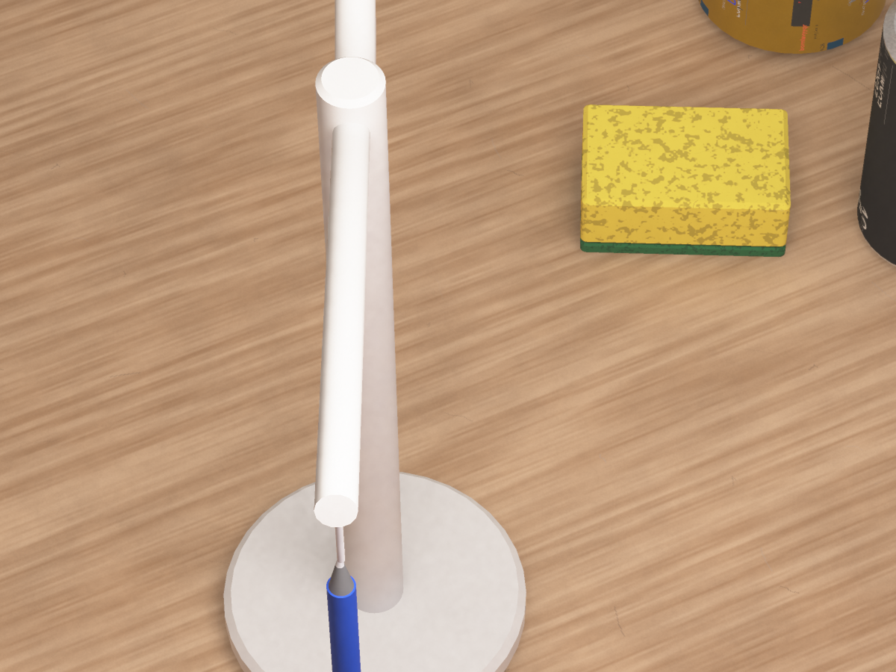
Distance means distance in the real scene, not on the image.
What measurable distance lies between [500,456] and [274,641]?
0.13m

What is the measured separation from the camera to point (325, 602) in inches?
49.27

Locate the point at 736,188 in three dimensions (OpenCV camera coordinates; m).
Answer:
(0.121, -0.062, 1.354)

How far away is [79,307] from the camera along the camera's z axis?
4.466ft

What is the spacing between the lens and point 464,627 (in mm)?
1244

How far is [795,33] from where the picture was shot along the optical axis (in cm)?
142.9

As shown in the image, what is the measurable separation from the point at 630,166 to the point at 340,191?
0.38m

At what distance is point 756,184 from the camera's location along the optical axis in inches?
53.36

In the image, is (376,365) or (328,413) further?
(376,365)

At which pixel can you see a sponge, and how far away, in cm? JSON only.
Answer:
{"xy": [685, 181], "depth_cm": 135.7}

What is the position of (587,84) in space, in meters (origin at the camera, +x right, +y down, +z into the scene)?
(0.062, -0.112, 1.437)

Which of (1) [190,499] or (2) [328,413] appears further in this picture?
(1) [190,499]

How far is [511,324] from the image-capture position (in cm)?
135.4

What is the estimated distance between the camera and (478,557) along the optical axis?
4.147 ft

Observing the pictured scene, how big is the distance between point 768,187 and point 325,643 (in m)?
0.28

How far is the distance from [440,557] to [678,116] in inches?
9.35

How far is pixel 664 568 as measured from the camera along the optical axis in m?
1.28

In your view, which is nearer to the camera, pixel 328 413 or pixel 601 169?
pixel 328 413
